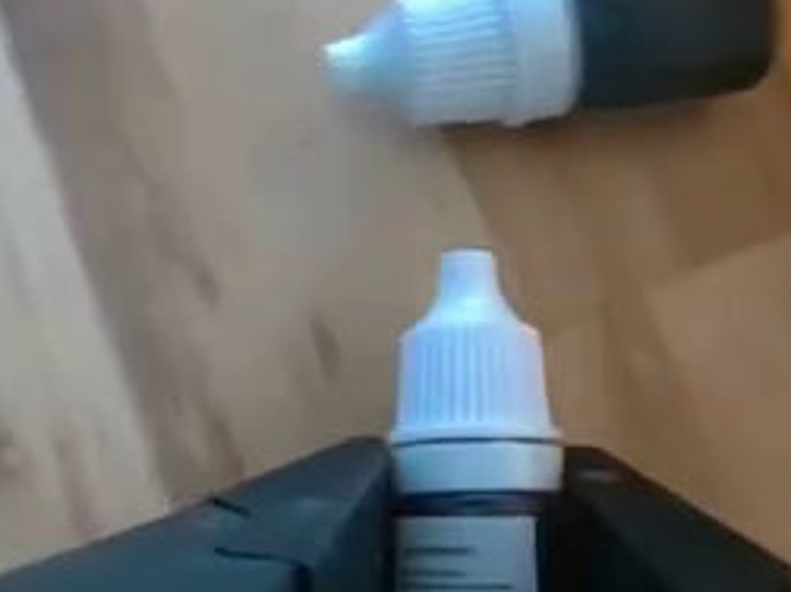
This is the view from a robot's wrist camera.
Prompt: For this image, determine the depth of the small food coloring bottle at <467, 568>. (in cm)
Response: About 9.1cm

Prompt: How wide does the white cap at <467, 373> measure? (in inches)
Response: About 0.5in

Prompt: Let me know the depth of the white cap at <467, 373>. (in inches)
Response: About 3.8in

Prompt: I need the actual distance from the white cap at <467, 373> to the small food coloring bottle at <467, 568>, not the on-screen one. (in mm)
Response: About 18mm

